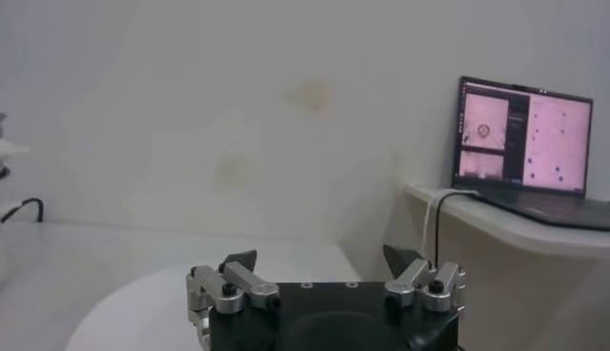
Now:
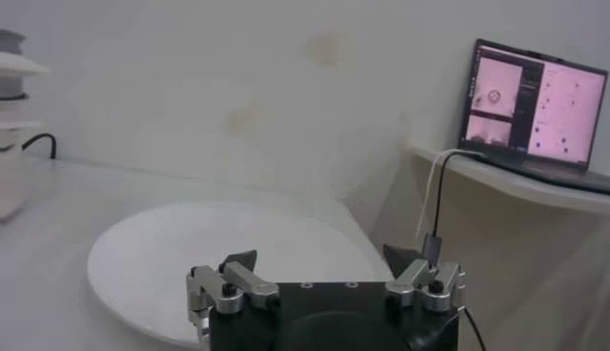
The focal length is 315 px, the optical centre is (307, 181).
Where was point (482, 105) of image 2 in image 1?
[473, 140]
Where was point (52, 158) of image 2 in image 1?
[39, 221]
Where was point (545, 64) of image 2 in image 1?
[530, 96]
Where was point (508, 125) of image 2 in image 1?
[500, 158]
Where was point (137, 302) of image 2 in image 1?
out of view
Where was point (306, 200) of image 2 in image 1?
[302, 248]
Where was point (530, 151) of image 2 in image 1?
[525, 182]
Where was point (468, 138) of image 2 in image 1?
[461, 174]
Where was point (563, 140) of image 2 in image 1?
[557, 169]
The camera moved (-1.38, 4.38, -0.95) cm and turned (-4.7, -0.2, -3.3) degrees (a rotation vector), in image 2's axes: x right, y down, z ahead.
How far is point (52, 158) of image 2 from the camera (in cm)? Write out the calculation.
In image 1: (39, 221)
Lens distortion: small
Without the rotation = (39, 221) rotated by (4.7, 0.2, 3.3) degrees = (41, 180)
Shift in y = 180 − 158 = 22 px
Pixels from centre = 180 − 181 = -1 px
Depth = (focal length × move down − pixels from centre × move ahead) ÷ shift = (315 × 4.38 − (-1) × (-0.95)) ÷ 22 = (1379.7 − 0.95) ÷ 22 = 1378.75 ÷ 22 = 62.7 cm
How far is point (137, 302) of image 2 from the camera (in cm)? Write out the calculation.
In image 1: out of view, so can't triangulate
Depth ≈ 27.2 cm
